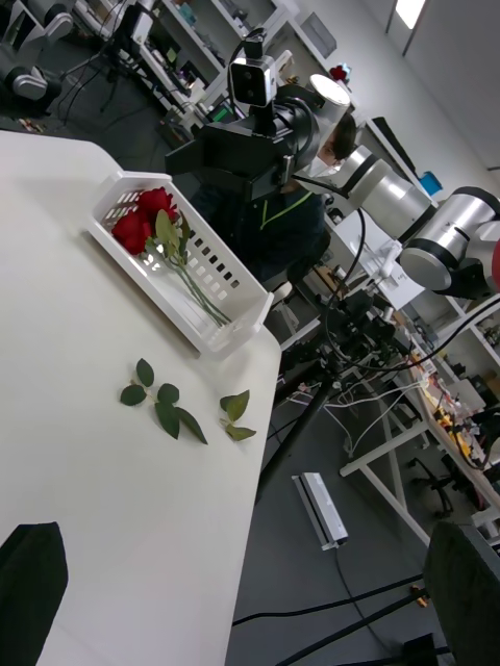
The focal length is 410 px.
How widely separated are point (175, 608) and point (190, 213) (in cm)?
73.6

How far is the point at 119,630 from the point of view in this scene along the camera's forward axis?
35.7 centimetres

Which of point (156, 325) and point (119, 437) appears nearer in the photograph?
point (119, 437)

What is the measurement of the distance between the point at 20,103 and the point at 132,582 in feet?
7.956

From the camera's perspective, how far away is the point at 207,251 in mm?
925

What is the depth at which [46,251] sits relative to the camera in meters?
0.609

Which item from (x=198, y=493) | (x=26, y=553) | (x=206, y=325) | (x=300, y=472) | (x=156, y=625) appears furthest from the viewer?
(x=300, y=472)

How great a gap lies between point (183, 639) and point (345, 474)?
2529mm

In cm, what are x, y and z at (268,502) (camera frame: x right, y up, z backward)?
(9.9, -82.9, -199.6)

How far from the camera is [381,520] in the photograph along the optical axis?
9.284 ft

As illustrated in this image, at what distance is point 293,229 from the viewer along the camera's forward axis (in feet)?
5.288

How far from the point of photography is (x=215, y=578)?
1.553ft

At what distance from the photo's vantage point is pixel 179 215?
0.879 m

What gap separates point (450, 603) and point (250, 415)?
0.698m

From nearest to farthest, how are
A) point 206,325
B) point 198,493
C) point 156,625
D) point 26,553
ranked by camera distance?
1. point 26,553
2. point 156,625
3. point 198,493
4. point 206,325

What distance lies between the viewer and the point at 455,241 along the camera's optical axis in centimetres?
51.4

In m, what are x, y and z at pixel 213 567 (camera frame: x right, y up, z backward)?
(-0.041, -0.278, -0.480)

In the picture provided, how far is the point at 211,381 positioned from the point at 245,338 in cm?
9.9

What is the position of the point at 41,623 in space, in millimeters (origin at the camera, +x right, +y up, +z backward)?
(-47, -66, -91)

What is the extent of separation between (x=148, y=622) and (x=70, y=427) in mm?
210

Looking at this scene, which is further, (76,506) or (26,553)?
(76,506)

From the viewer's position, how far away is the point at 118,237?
768 millimetres
